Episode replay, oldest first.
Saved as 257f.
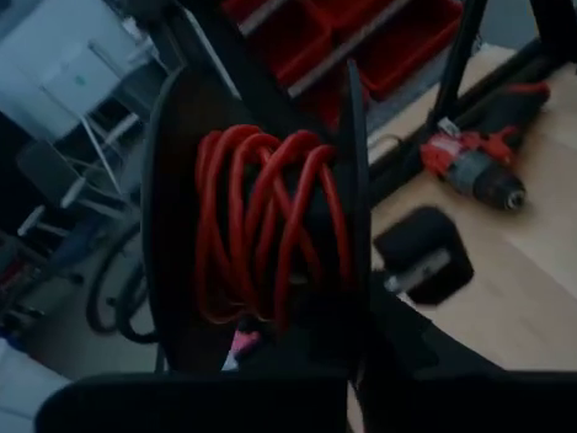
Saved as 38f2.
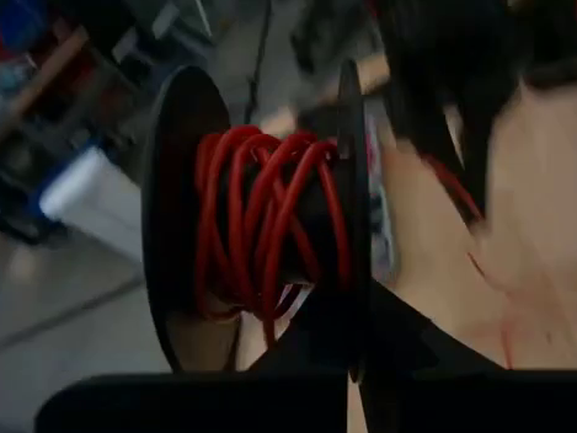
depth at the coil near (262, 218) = 0.10 m
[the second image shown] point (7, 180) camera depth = 3.39 m
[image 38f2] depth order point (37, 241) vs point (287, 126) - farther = Point (37, 241)
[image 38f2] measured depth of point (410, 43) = 0.22 m
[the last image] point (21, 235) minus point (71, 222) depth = 1.47 m
